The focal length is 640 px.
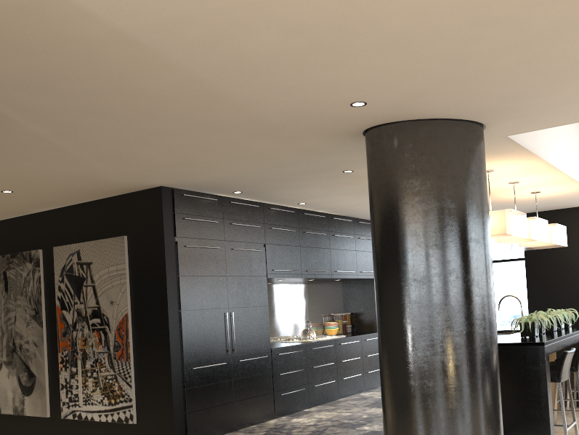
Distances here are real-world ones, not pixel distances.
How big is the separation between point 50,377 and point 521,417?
16.4 ft

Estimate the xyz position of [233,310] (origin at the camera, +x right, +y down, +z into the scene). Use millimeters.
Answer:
(-601, 1003, 6846)

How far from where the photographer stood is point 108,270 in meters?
6.58

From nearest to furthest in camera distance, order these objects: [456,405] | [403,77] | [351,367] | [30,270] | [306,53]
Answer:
[306,53]
[403,77]
[456,405]
[30,270]
[351,367]

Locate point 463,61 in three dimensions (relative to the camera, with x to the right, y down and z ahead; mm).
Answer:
(913, -813, 3448)

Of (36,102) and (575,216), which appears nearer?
(36,102)

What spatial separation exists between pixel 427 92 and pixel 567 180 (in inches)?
160

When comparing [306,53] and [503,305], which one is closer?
[306,53]

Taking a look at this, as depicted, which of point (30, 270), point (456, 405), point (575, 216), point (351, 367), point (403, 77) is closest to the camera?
point (403, 77)

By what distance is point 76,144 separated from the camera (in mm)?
4656

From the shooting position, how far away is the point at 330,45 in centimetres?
316

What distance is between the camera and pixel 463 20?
9.70 ft

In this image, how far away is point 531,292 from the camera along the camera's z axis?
32.2 ft

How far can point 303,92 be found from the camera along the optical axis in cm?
380

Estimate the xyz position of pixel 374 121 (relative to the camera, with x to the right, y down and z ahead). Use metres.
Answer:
(0.59, -0.65, 4.48)

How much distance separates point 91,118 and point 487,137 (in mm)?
2959

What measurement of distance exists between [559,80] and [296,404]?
504 cm

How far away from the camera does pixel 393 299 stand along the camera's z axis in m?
4.39

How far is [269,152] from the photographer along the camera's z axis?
5.19 meters

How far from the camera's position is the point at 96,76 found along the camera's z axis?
3.41 metres

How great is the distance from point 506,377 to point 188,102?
3668mm

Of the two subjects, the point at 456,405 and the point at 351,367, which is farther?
the point at 351,367

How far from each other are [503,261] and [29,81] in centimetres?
836
